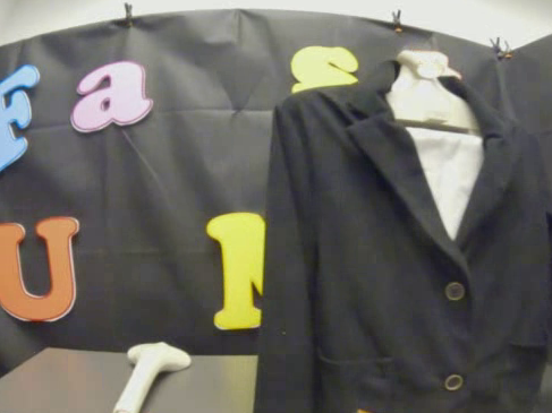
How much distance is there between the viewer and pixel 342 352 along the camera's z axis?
1.174ft

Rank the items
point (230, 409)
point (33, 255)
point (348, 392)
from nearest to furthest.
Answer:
point (348, 392) → point (230, 409) → point (33, 255)

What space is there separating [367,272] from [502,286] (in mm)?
203

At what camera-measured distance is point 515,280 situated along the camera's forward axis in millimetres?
405

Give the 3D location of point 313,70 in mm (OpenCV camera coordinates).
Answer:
(100, -422, 909)

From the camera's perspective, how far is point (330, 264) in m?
0.382

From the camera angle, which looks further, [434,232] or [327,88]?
[327,88]

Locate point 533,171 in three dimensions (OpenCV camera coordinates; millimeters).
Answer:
(386, -85, 450)

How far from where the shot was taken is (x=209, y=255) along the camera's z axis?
0.837 metres

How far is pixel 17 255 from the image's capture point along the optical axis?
75.6cm

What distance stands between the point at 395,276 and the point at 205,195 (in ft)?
1.836

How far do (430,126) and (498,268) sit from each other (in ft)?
0.762

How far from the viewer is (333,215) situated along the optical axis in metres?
0.394

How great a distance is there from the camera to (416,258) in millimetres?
389

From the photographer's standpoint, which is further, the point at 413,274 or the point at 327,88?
the point at 327,88

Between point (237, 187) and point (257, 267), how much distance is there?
0.224 meters

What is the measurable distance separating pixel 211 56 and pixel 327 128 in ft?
2.031

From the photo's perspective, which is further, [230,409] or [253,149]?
[253,149]

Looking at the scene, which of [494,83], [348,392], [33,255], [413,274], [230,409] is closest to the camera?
[348,392]

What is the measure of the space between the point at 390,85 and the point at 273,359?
0.429 meters

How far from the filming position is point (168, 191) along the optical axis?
2.718ft

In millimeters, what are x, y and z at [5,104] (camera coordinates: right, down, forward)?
(-724, -378, 763)

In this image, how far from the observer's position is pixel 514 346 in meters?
0.378
